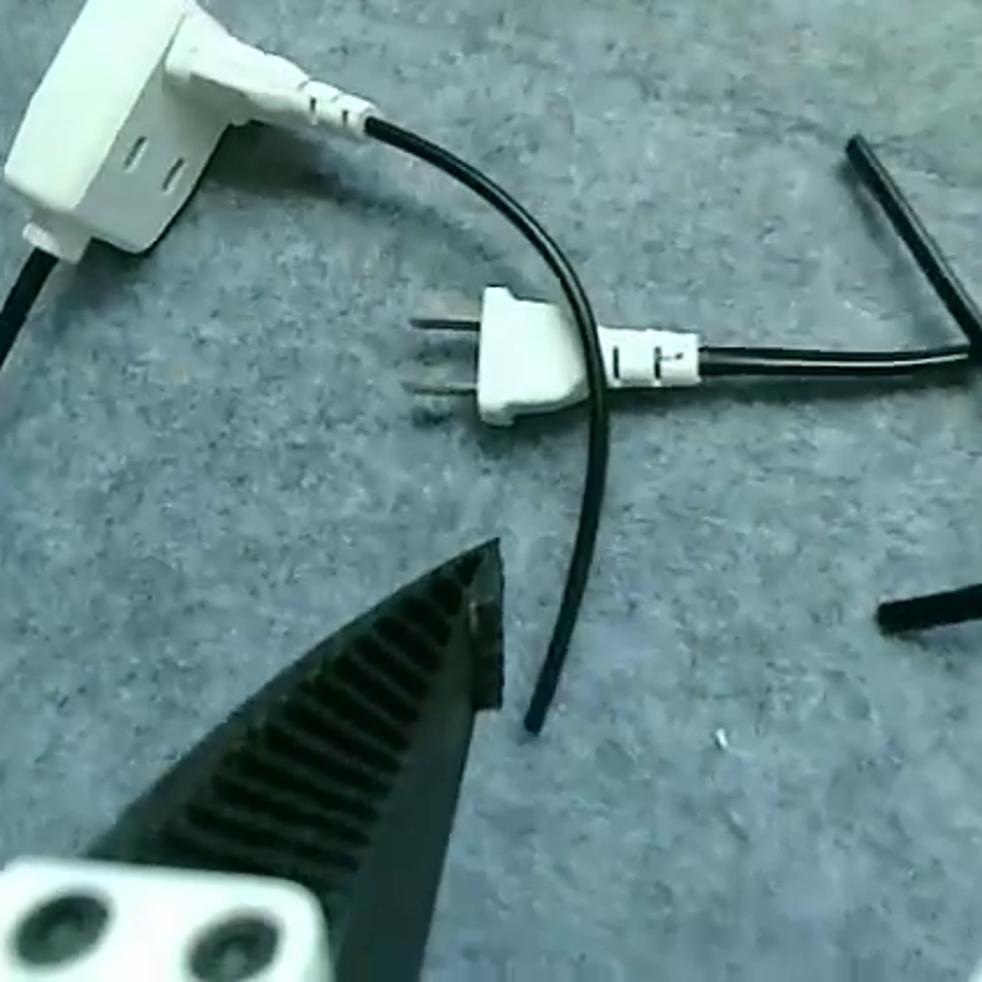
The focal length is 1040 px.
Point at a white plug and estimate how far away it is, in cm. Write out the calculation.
Location: (147, 84)
Endpoints: (116, 247), (238, 42)
Apparent span = √((238 - 116)² + (247 - 42)²) = 239 px
Physical span ≈ 4.7 cm
Depth = focal length × physical span / apparent span = 1040 × 4.7 / 239 = 20.5 cm
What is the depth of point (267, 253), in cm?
21.3
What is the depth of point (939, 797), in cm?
16.8
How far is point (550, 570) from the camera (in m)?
0.189
